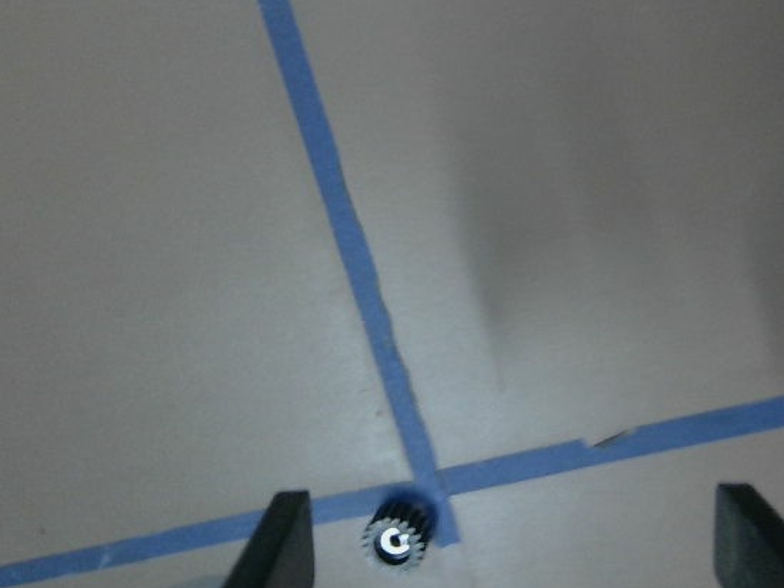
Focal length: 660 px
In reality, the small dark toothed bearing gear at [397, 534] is 2 cm wide.
